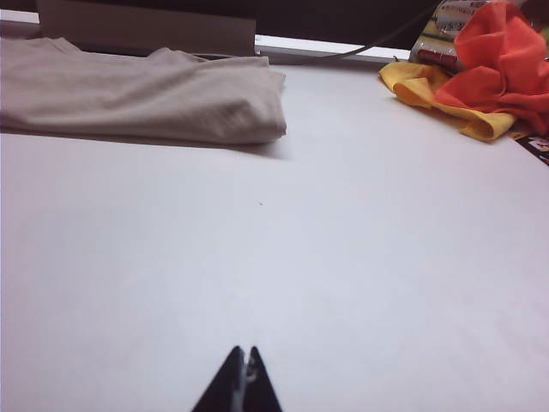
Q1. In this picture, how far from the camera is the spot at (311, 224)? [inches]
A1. 13.2

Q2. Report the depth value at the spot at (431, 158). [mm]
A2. 457

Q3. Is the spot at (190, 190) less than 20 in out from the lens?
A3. yes

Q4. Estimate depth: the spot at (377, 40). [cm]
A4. 72.9

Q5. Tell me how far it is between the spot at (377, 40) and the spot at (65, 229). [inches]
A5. 25.2

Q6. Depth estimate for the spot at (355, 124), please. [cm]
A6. 51.4

